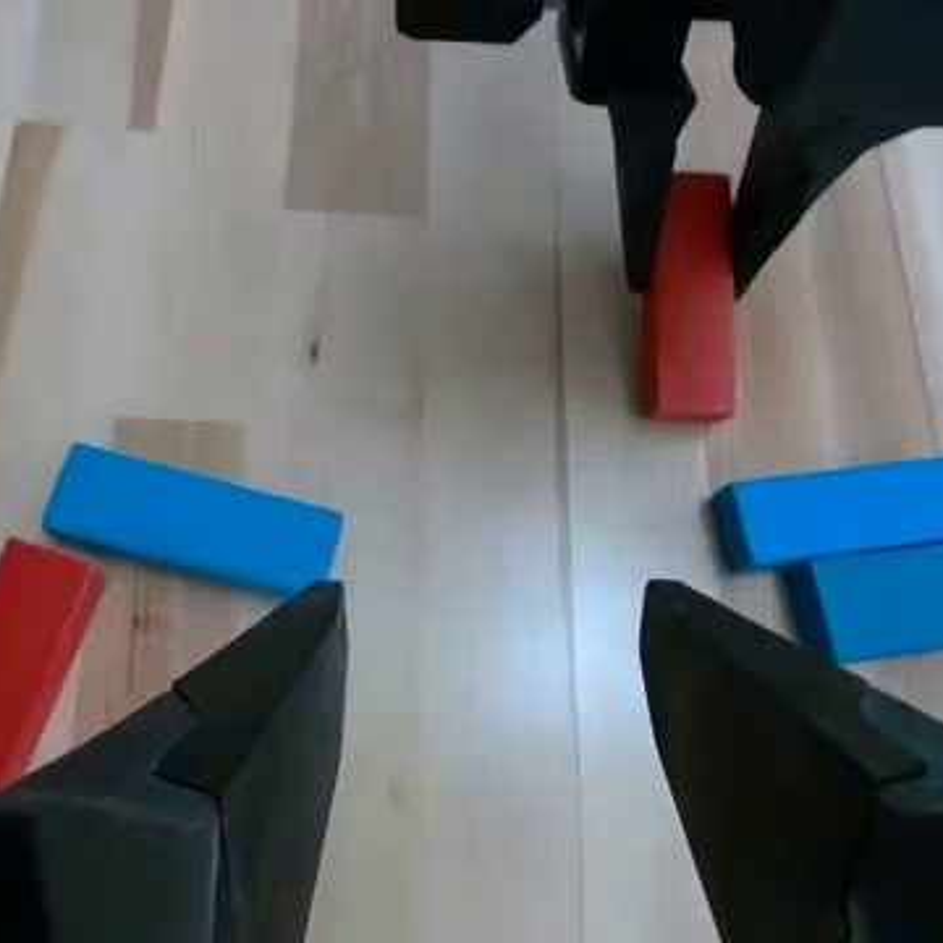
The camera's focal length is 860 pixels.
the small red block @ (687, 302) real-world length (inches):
3.0
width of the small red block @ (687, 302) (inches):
1.0
